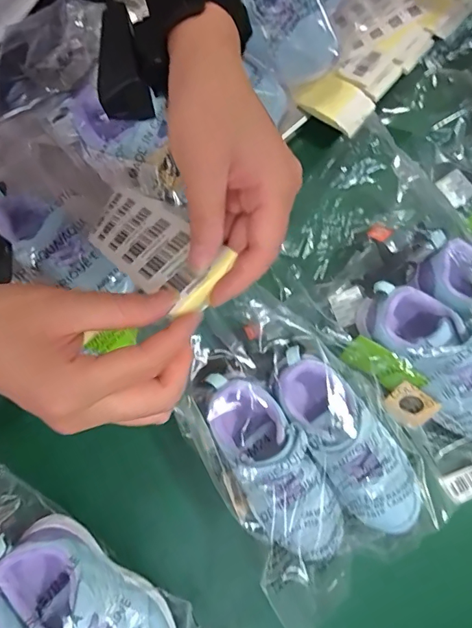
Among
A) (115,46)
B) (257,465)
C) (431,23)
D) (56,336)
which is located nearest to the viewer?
(56,336)

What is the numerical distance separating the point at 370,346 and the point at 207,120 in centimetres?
27.7

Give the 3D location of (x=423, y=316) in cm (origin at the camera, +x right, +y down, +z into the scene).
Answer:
(18.6, 0.2, 43.4)

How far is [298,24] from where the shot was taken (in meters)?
0.446

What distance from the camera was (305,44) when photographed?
0.452 meters

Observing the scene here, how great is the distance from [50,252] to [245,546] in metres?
0.334

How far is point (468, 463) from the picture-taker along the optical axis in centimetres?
43.7

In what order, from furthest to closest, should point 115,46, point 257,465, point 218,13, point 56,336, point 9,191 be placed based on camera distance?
point 9,191, point 257,465, point 115,46, point 218,13, point 56,336

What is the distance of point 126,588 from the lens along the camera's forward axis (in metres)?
0.405

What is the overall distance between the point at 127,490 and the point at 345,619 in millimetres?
317

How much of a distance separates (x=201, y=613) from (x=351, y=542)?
159 millimetres

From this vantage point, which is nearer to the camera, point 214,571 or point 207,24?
point 207,24

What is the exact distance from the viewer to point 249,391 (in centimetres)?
39.7

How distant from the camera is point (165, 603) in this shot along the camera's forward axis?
42.5 centimetres

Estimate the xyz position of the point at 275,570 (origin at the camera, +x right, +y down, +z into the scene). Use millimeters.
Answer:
(35, 224, 386)

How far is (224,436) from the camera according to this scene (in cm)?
40.9

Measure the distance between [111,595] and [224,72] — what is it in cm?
42.0

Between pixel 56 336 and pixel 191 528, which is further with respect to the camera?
pixel 191 528

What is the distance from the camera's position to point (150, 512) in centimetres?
44.8

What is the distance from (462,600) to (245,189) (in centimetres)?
52.2

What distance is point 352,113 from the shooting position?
0.500 m

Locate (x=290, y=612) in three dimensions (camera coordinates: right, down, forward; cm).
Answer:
(4.7, 25.5, 37.7)

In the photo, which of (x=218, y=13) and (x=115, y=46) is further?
(x=115, y=46)
